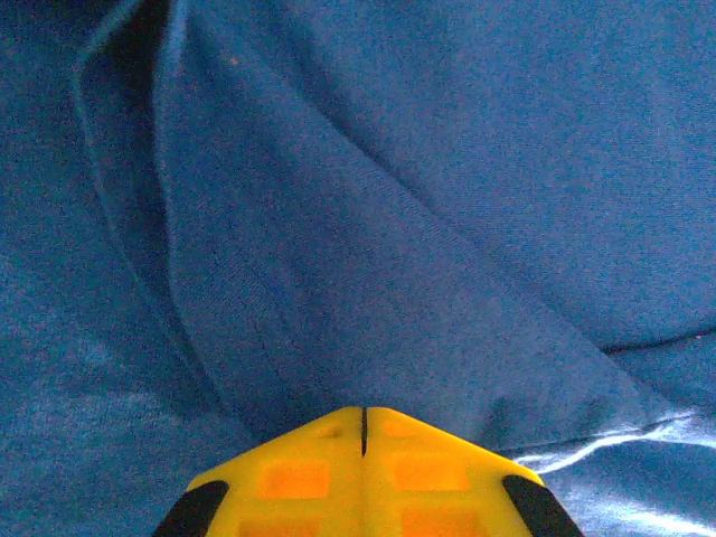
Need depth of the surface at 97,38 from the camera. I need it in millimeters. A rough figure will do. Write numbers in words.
Seventy-seven millimetres
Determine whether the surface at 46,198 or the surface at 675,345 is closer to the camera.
The surface at 46,198
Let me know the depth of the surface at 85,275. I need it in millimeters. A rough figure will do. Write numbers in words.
Eighty-four millimetres
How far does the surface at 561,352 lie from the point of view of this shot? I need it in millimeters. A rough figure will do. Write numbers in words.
One hundred eighteen millimetres
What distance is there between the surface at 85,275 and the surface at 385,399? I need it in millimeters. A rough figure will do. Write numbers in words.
Seventy-two millimetres
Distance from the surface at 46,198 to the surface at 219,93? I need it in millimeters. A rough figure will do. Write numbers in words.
Thirty-seven millimetres
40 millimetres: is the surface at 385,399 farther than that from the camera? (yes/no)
Yes
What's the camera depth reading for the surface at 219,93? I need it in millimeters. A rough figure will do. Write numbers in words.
Eighty-five millimetres
